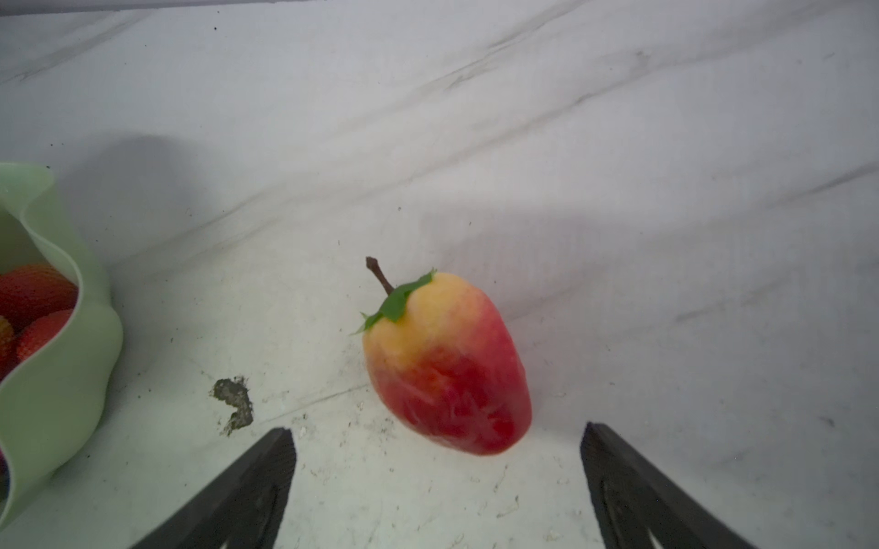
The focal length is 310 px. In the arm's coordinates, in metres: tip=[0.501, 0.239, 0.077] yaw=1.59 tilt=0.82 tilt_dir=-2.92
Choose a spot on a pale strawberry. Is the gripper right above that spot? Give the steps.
Pale strawberry: at (447, 365)
Where the gripper would land: (440, 432)
Gap right in the picture ~ 0.004 m
Gap up in the picture ~ 0.021 m
Picture right, in the arm's axes = (cos(yaw), sin(yaw)) = (cos(1.59), sin(1.59)) = (-0.019, 1.000)
Picture up, in the arm's axes = (-sin(yaw), cos(yaw)) = (-1.000, -0.019)
Move = gap right * picture right + gap up * picture up = 0.004 * (-0.019, 1.000) + 0.021 * (-1.000, -0.019) = (-0.021, 0.004) m
Goal = tip + move = (0.501, 0.239) + (-0.021, 0.004) = (0.480, 0.243) m
Distance to move = sqrt((-0.021)**2 + 0.004**2) = 0.021 m
Lined up (within 0.02 m)? 0.021 >= 0.02, so no
